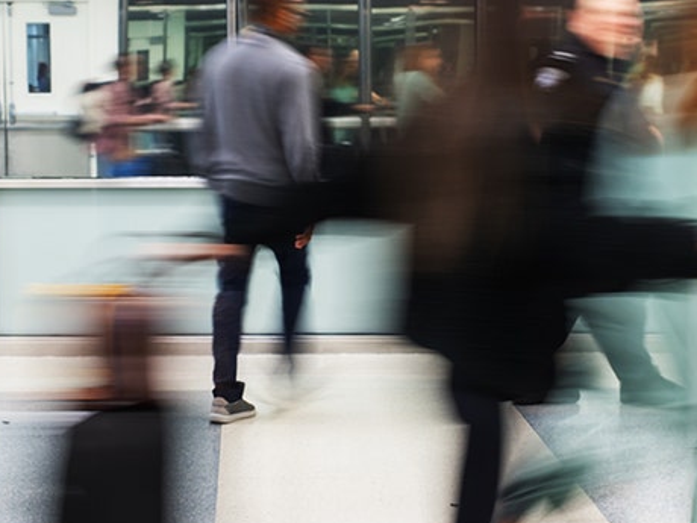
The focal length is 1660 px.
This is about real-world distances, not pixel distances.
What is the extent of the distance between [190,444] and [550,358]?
3800 millimetres

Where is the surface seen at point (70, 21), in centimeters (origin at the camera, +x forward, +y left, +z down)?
(909, 153, -132)

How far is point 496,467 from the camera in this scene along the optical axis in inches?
128

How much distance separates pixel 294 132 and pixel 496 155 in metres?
3.56

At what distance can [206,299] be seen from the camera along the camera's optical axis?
9.22 meters

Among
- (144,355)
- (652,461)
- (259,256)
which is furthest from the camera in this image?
(259,256)

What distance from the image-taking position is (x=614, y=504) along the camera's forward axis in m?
5.90

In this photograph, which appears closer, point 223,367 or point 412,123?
point 412,123

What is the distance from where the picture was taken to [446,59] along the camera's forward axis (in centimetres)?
505

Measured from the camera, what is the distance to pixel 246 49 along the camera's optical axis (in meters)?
6.62

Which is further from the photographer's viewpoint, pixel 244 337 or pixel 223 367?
pixel 244 337

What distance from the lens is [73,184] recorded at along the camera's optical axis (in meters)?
9.16

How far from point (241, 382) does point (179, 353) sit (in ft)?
5.52

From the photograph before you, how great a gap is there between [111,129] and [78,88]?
29 centimetres

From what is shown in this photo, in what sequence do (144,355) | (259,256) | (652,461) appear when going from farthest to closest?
1. (259,256)
2. (652,461)
3. (144,355)

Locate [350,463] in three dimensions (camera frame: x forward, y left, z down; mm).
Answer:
(6544, -8, 794)

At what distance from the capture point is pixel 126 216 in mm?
9217

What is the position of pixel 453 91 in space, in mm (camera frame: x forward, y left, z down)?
(3140, -197, -319)

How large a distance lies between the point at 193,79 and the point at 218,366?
7.66 feet

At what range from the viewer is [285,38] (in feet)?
22.1

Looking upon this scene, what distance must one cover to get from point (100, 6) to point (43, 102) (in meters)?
0.62

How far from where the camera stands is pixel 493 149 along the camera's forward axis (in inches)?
120

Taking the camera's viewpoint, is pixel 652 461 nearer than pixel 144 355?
No
